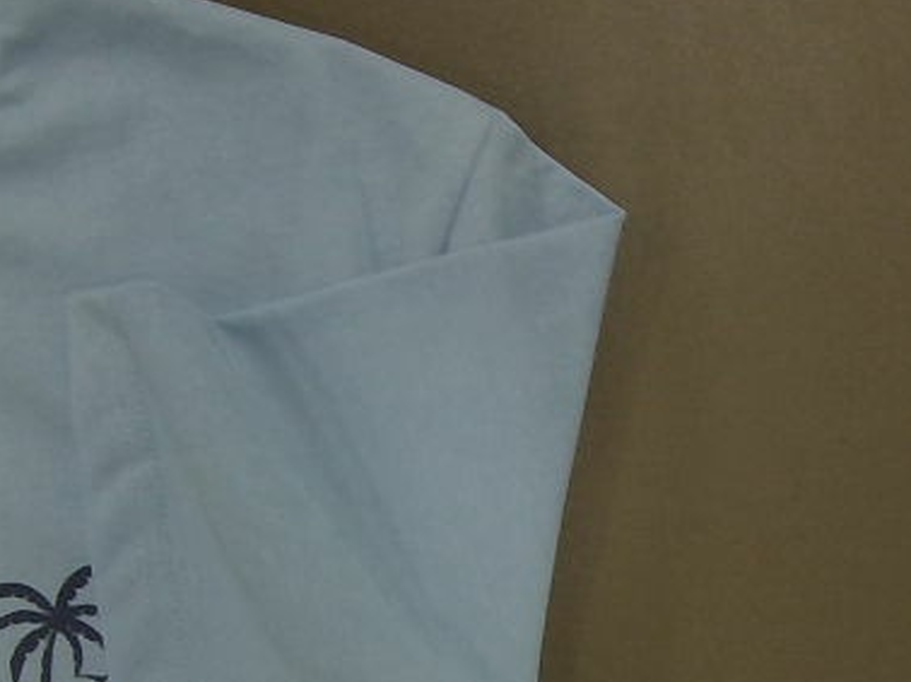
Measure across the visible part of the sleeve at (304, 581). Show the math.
Real size ≈ 12.2 cm
Edges: (96, 575), (546, 589)
Size in the image = √((546 − 96)² + (589 − 575)²) = 450 px
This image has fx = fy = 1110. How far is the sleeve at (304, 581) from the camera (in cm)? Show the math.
Depth = focal length × real size / size in the image = 1110 × 12.2 / 450 = 30.1 cm
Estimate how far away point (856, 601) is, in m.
0.30
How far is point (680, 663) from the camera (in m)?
0.30
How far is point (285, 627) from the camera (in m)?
0.30
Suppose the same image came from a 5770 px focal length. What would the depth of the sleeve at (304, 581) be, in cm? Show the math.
Depth = focal length × real size / size in the image = 5770 × 12.2 / 450 = 156.4 cm
